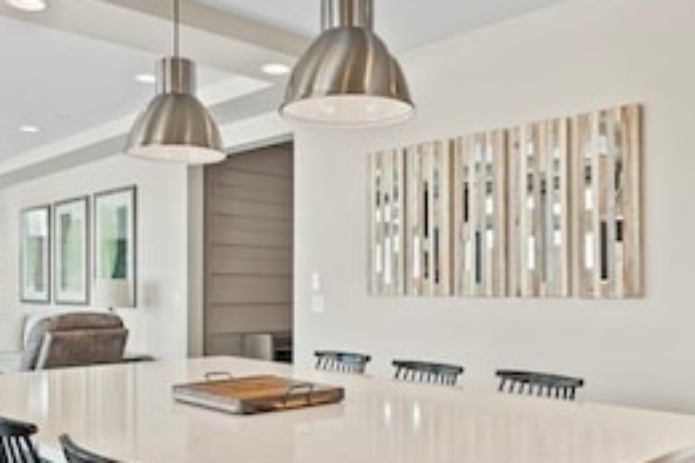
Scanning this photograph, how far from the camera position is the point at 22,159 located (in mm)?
8148

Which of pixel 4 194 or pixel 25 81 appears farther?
pixel 4 194

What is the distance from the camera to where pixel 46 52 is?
473 centimetres

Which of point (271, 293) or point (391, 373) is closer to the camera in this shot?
point (391, 373)

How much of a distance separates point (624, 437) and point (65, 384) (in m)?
2.02

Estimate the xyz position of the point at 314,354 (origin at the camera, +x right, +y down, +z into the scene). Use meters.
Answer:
(-0.22, 0.77, 4.61)

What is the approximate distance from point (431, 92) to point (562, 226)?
45.5 inches

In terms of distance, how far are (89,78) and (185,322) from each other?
2.34m

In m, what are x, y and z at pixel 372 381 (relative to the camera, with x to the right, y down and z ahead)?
(0.09, 0.61, 3.04)

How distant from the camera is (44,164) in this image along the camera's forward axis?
8.11 meters

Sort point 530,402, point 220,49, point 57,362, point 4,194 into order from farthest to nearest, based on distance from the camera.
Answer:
1. point 4,194
2. point 57,362
3. point 220,49
4. point 530,402

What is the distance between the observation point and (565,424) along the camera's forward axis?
2.13 m

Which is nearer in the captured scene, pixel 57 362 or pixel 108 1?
pixel 108 1

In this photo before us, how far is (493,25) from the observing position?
405cm

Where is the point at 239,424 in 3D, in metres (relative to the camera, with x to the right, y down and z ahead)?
(-0.32, 0.56, 2.13)

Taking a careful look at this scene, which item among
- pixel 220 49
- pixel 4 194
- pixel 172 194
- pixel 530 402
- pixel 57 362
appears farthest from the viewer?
pixel 4 194

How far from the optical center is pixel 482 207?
13.1 ft

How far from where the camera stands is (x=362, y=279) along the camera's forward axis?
4628 millimetres

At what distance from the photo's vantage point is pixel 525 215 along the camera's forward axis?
3801mm

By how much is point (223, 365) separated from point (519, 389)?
138 centimetres

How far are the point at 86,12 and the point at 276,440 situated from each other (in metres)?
2.45

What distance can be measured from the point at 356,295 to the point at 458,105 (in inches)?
50.7

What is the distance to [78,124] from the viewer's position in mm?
6714
